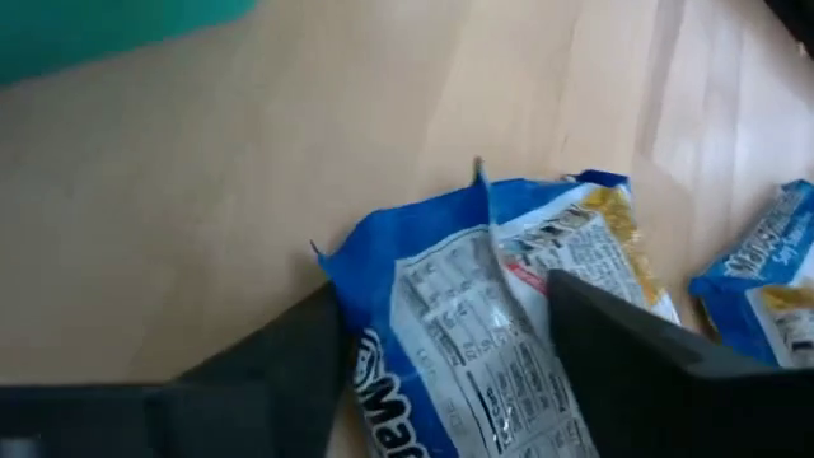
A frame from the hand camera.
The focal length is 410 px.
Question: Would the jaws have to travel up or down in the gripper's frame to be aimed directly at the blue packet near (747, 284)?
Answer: Go down.

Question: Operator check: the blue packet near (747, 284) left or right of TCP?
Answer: Easy: right.

